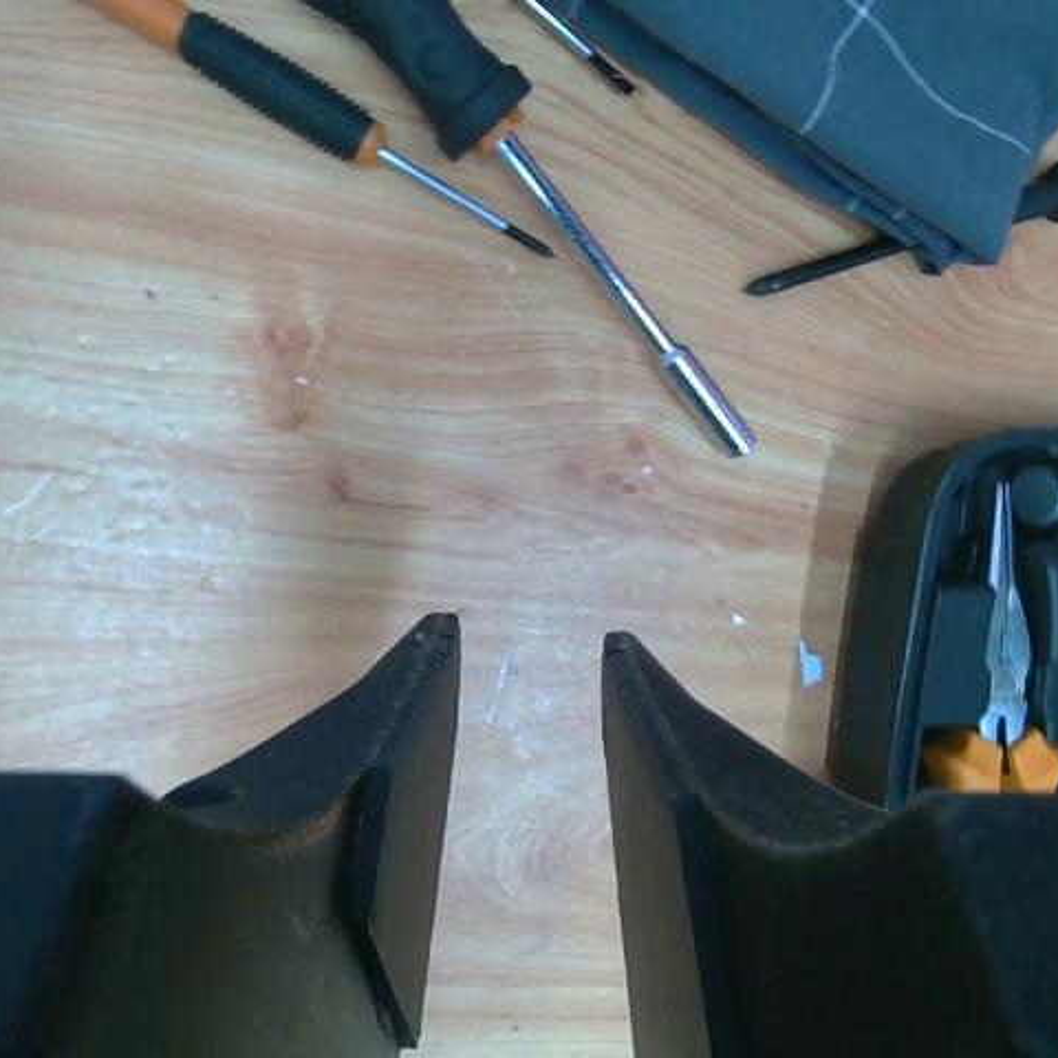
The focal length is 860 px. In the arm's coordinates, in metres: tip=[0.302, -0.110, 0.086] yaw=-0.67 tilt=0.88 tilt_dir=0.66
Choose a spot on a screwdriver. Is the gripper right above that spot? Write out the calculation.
Screwdriver: pixel (250, 71)
Going straight down, the gripper lands at: (448, 598)
Error right in the picture ≈ -0.051 m
Error up in the picture ≈ 0.117 m
Picture right, in the arm's axes = (cos(yaw), sin(yaw)) = (cos(-0.67), sin(-0.67)) = (0.784, -0.621)
Picture up, in the arm's axes = (-sin(yaw), cos(yaw)) = (0.621, 0.784)
Move = error right * picture right + error up * picture up = -0.051 * (0.784, -0.621) + 0.117 * (0.621, 0.784) = (0.033, 0.123) m
Target = tip + move = (0.302, -0.110) + (0.033, 0.123) = (0.335, 0.013) m
Distance to move = sqrt(0.033^2 + 0.123^2) = 0.127 m
Lined up (within 0.02 m)? 0.127 >= 0.02, so no
